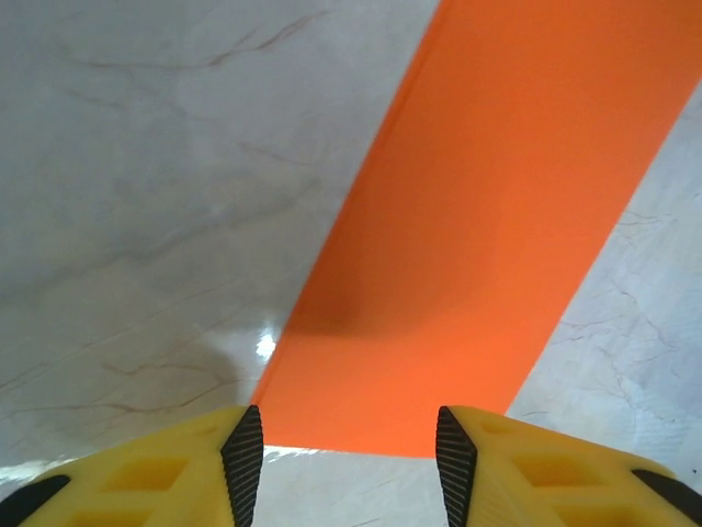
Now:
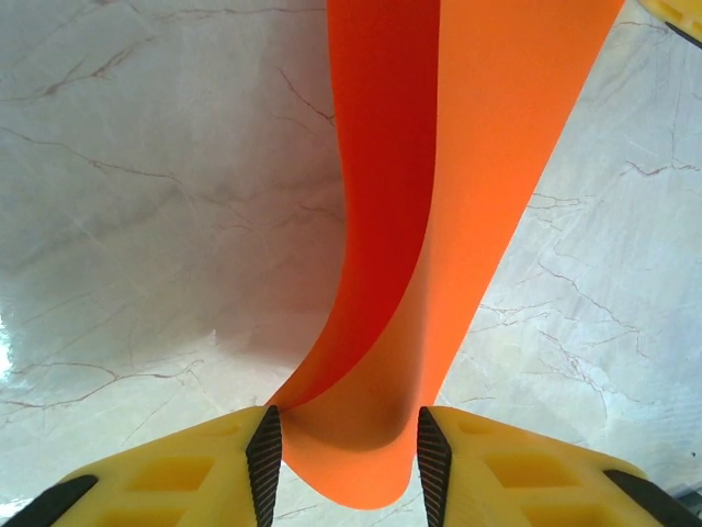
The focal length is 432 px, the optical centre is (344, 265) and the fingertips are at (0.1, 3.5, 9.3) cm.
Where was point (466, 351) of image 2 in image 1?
[536, 365]
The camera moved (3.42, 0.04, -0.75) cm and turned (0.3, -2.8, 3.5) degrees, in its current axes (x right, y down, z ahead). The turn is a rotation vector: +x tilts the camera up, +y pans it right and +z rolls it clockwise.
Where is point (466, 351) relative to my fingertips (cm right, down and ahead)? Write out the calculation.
Match in image 1: (536, 365)
Lens distortion: small
Corrected for the turn = (536, 365) rotated by (-0.3, 2.8, -3.5) degrees = (568, 357)
Shift in x = 568 - 466 = 102 px
Pixels from centre = 568 - 344 = 224 px
Depth = (focal length * move right - pixels from centre * move ahead) / shift = (432 * 3.42 - 224 * (-0.75)) / 102 = (1477.44 - (-168)) / 102 = 1645.44 / 102 = 16.1 cm
Right of the camera = (x - centre x) * depth / focal length = (466 - 344) * 16.1 / 432 = 4.5 cm
Down from the camera = (y - centre y) * depth / focal length = (351 - 265) * 16.1 / 432 = 3.2 cm
Offset = (right, down, depth) - fingertips = (4.5, 3.2, 16.1) - (0.1, 3.5, 9.3) = (4.4, -0.3, 6.8) cm
Between the fingers? no
